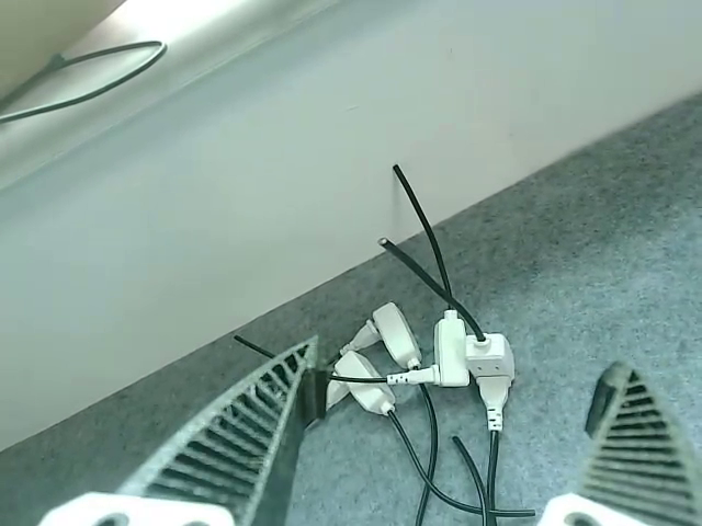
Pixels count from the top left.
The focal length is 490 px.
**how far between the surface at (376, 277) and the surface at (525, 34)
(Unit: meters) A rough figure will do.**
0.24 m

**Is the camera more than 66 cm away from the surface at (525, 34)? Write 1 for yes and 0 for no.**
0

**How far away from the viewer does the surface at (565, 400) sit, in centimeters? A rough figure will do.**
35 cm

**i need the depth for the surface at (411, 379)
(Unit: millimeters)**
372 mm

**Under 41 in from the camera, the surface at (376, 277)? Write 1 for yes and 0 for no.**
1

